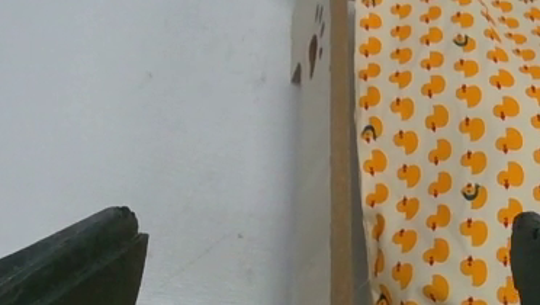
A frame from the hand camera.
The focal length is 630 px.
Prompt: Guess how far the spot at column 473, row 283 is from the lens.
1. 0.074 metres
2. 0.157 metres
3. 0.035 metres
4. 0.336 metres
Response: 4

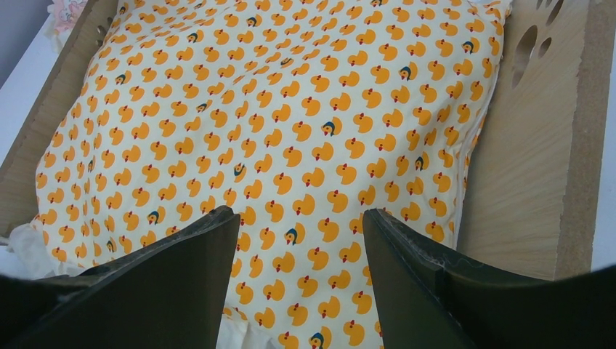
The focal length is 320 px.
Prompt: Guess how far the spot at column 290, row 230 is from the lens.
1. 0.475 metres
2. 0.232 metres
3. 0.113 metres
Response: 2

